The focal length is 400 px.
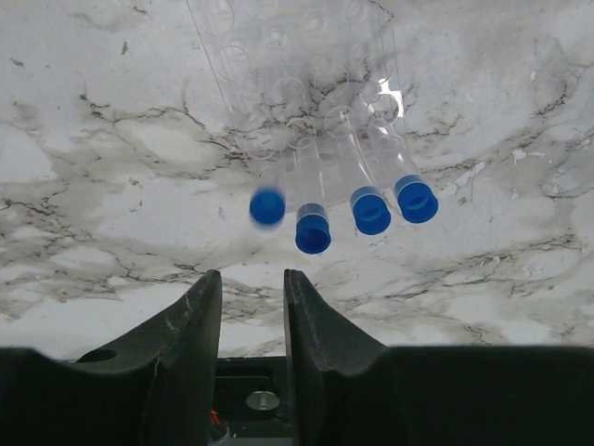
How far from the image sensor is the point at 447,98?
0.211 m

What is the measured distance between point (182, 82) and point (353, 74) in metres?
0.086

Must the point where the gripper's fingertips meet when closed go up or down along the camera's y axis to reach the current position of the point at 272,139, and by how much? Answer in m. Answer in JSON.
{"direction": "up", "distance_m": 0.066}

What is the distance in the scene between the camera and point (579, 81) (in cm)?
20.9

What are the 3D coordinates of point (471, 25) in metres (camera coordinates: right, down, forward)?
(0.081, -0.092, 0.192)

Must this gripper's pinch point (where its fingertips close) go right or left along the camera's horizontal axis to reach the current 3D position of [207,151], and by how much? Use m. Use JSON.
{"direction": "left", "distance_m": 0.035}

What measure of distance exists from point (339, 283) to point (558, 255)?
147 millimetres

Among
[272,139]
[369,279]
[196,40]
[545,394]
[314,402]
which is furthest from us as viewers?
[369,279]

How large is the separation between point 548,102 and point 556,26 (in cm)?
3.7

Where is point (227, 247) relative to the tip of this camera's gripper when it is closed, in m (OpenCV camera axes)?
(-0.030, -0.004, 0.115)

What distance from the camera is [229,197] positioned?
24.1 centimetres

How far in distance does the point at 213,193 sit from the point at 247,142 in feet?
0.129

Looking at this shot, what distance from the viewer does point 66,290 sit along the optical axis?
0.281 metres

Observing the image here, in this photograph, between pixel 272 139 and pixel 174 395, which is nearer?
pixel 174 395

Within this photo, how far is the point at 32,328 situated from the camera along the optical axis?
0.999 feet

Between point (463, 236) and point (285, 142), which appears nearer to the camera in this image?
point (285, 142)

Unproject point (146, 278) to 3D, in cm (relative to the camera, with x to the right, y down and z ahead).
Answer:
(-10.7, 3.9, 27.7)

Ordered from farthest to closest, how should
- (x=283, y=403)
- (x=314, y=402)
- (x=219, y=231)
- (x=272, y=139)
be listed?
(x=283, y=403), (x=219, y=231), (x=272, y=139), (x=314, y=402)

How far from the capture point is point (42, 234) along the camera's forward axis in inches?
9.92

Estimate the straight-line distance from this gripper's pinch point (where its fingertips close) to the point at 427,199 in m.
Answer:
0.069

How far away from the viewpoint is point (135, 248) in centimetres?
26.1

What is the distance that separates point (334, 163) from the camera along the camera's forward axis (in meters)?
0.230

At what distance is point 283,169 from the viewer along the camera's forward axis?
23.1cm

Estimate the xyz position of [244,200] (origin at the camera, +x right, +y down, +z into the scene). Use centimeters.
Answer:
(-3.2, -1.4, 24.2)

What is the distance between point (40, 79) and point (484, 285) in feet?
0.994

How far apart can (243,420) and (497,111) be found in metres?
0.338

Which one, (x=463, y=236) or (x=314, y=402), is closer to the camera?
(x=314, y=402)
